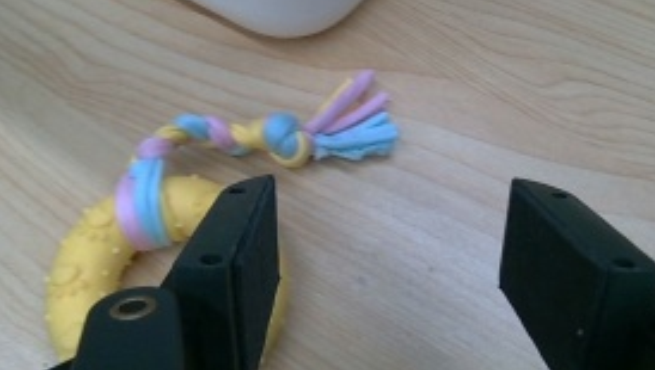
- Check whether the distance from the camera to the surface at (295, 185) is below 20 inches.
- Yes.
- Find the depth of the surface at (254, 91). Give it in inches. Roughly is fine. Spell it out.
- Eight inches.
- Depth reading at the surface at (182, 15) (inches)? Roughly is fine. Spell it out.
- Eight inches.
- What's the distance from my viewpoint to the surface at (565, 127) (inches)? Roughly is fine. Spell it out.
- Seven inches.
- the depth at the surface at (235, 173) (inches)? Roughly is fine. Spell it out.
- Seven inches.
